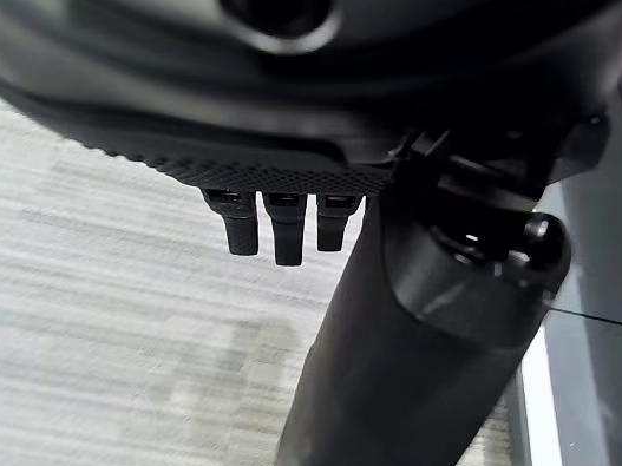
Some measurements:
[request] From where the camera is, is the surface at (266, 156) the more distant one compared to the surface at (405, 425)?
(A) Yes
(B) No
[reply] B
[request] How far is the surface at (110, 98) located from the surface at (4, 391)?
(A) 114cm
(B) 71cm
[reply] B
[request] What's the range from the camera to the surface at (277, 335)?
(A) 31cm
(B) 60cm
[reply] B
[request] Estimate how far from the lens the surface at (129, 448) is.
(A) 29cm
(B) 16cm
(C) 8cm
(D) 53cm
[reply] D
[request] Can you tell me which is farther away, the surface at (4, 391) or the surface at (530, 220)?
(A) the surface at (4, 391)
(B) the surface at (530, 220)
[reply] A
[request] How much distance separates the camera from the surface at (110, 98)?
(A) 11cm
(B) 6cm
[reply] B
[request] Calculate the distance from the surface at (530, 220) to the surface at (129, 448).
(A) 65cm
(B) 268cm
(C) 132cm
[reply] A
